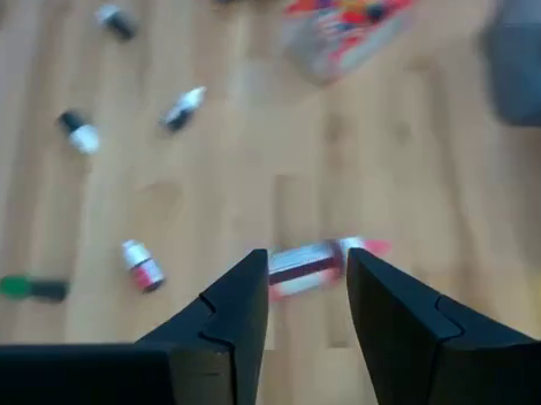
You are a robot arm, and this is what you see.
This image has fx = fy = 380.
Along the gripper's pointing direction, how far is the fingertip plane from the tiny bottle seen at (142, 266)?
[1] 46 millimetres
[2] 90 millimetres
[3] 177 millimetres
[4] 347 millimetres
[3]
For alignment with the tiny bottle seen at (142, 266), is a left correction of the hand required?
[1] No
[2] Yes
[2]
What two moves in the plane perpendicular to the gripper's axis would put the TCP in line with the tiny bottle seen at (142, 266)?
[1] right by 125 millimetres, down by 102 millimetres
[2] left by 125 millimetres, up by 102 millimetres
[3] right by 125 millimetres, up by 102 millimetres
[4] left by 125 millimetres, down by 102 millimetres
[4]
